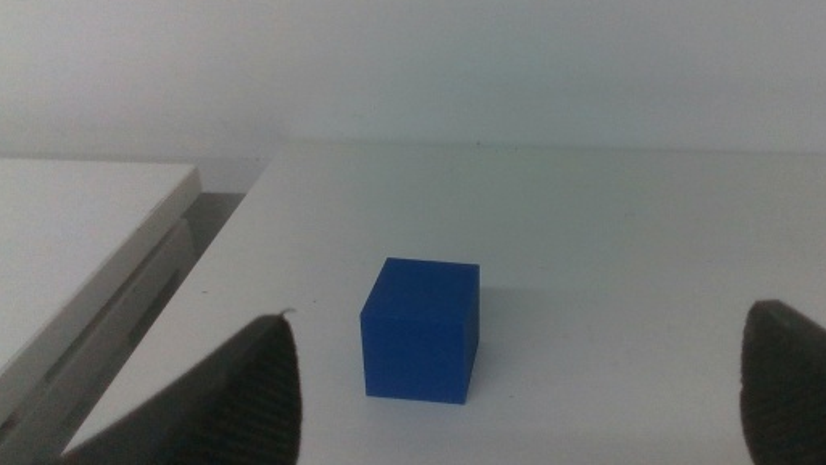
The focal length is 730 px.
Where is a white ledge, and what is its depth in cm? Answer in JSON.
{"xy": [61, 256], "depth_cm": 48.3}
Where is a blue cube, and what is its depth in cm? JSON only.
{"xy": [419, 332], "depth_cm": 34.3}
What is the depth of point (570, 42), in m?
0.60
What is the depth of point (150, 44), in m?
0.62
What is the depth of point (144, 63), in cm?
62.8
